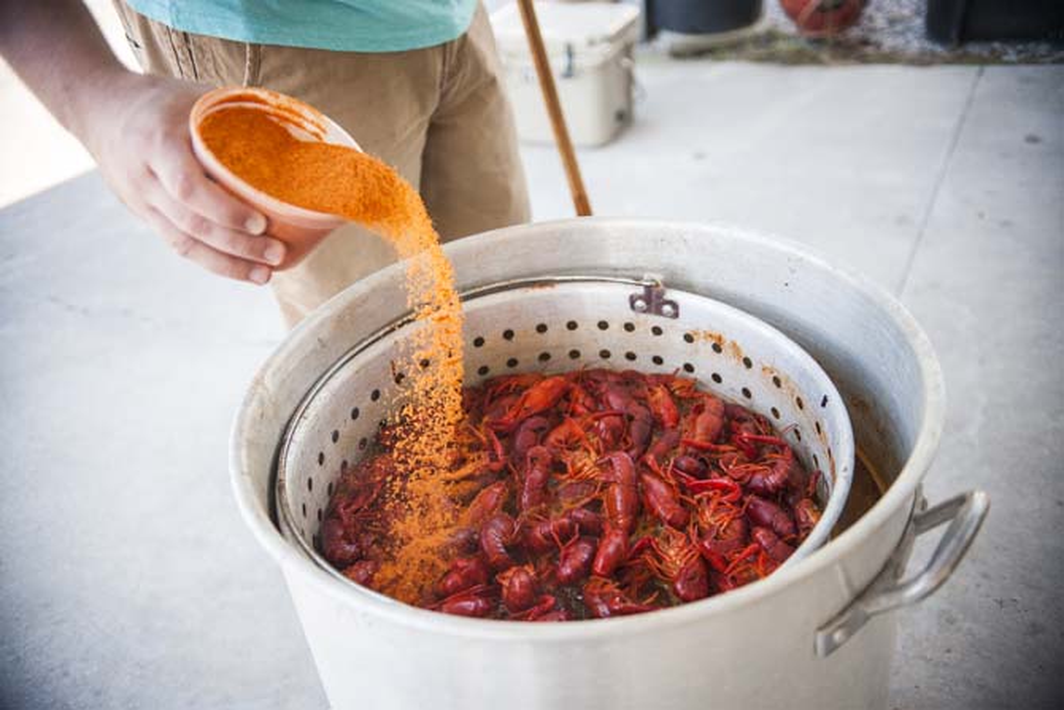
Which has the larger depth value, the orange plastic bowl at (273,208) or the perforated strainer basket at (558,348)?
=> The perforated strainer basket.
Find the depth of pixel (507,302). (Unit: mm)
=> 881 mm.
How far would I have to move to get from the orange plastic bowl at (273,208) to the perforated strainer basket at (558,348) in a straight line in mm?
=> 300 mm.
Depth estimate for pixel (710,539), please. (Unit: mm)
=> 805 mm.
